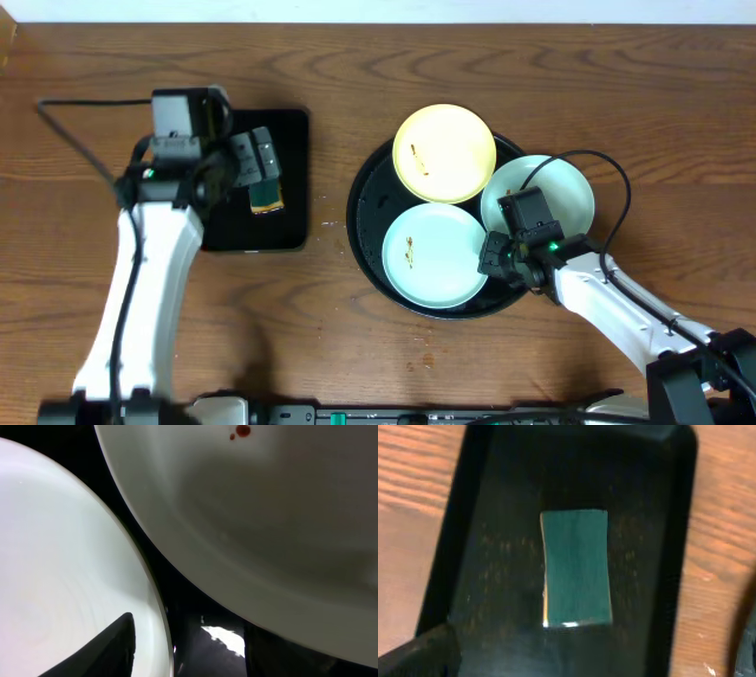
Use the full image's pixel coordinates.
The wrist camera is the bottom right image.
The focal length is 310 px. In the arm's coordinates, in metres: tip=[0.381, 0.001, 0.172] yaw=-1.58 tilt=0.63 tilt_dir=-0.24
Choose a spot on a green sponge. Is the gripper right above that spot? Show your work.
Green sponge: at (576, 567)
Going straight down, the gripper lands at: (574, 605)
Offset right in the image ≈ 0.002 m
Offset up in the image ≈ 0.029 m
Image right, in the arm's axes = (cos(yaw), sin(yaw)) = (cos(-1.58), sin(-1.58)) = (-0.009, -1.000)
Image up, in the arm's axes = (-sin(yaw), cos(yaw)) = (1.000, -0.009)
Move = offset right * image right + offset up * image up = 0.002 * (-0.009, -1.000) + 0.029 * (1.000, -0.009) = (0.029, -0.002) m
Target = tip + move = (0.381, 0.001) + (0.029, -0.002) = (0.410, -0.001) m
Length of the move = sqrt(0.029^2 + (-0.002)^2) = 0.029 m
Lined up (within 0.02 m)? 0.029 >= 0.02, so no
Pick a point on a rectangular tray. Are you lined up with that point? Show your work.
Rectangular tray: at (663, 483)
Going straight down, the gripper lands at: (574, 605)
Offset right in the image ≈ 0.084 m
Offset up in the image ≈ 0.112 m
Image right, in the arm's axes = (cos(yaw), sin(yaw)) = (cos(-1.58), sin(-1.58)) = (-0.009, -1.000)
Image up, in the arm's axes = (-sin(yaw), cos(yaw)) = (1.000, -0.009)
Move = offset right * image right + offset up * image up = 0.084 * (-0.009, -1.000) + 0.112 * (1.000, -0.009) = (0.111, -0.085) m
Target = tip + move = (0.381, 0.001) + (0.111, -0.085) = (0.492, -0.084) m
Length of the move = sqrt(0.111^2 + (-0.085)^2) = 0.140 m
Lined up (within 0.02 m)? 0.140 >= 0.02, so no
